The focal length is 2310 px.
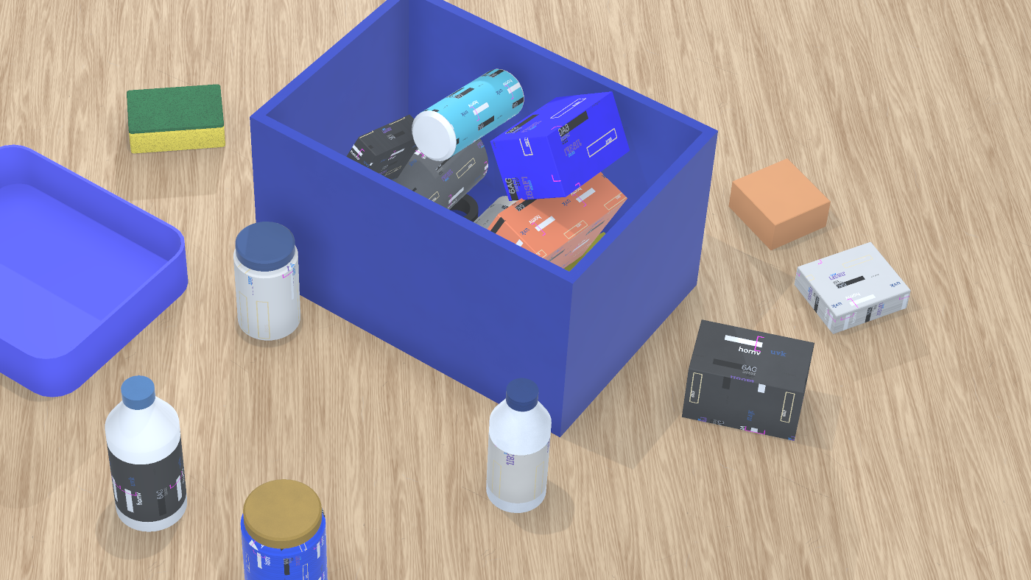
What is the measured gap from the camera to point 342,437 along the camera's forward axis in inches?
89.39

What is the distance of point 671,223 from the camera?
7.482 ft

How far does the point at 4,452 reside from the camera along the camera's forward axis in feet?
7.35

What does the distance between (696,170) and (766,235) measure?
0.736 ft

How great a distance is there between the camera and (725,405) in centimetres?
227.7

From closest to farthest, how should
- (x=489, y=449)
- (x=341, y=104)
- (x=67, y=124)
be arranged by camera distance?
(x=489, y=449) → (x=341, y=104) → (x=67, y=124)

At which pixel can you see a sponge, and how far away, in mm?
[175,118], 2526 mm

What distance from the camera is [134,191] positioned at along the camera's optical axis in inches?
98.33

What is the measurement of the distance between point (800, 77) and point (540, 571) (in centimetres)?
77.9

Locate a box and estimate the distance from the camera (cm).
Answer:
(747,380), 224.5 cm

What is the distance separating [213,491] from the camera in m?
2.22

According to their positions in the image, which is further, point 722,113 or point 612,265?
point 722,113

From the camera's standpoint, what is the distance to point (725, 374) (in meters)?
2.25

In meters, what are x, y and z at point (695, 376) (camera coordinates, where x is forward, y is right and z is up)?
(2.258, 0.176, -0.085)

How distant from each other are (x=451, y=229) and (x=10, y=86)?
27.01 inches

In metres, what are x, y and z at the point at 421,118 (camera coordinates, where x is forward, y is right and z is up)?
(2.286, -0.093, 0.170)

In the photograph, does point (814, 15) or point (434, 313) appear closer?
point (434, 313)

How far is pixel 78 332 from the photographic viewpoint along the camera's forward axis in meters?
2.35

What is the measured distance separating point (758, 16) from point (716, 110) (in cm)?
18.0
